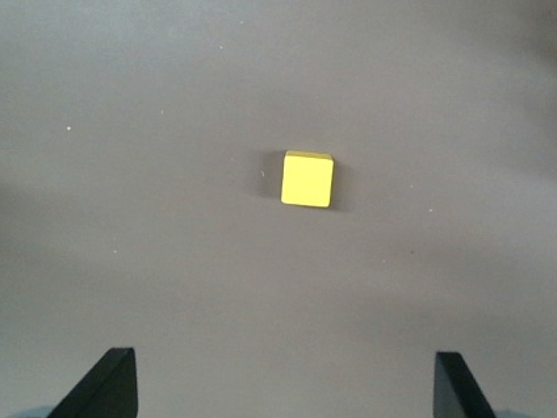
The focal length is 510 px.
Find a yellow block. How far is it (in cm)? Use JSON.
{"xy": [308, 171], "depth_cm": 51.5}
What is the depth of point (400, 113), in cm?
55.6
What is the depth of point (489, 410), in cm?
11.5
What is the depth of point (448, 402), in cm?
13.1
